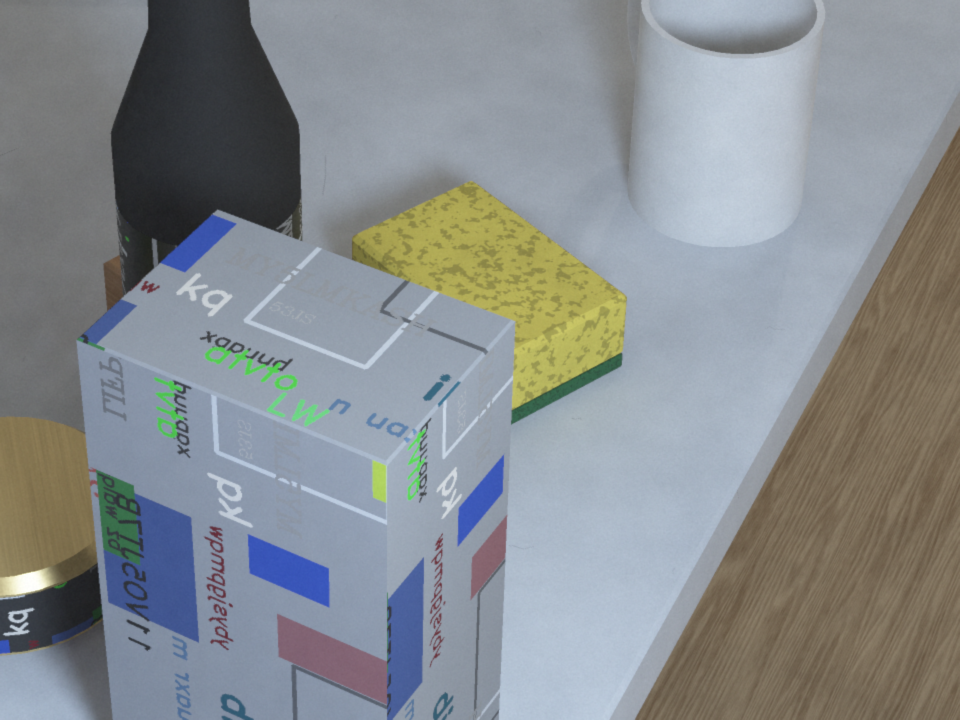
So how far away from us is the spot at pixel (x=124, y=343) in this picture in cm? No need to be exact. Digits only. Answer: 72
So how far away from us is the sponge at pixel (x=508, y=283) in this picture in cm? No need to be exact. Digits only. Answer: 97
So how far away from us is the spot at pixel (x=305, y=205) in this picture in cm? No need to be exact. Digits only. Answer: 106
